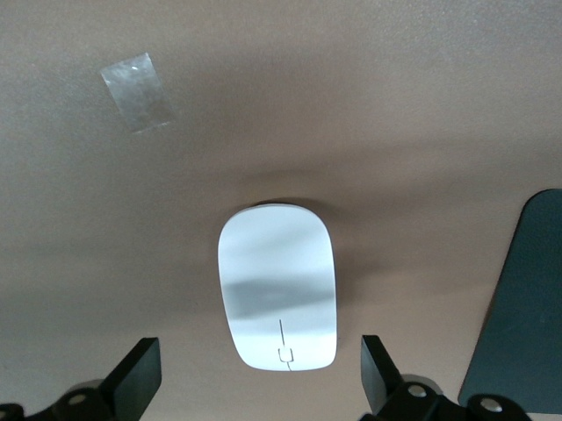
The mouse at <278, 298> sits 23 mm from the gripper's fingertips.
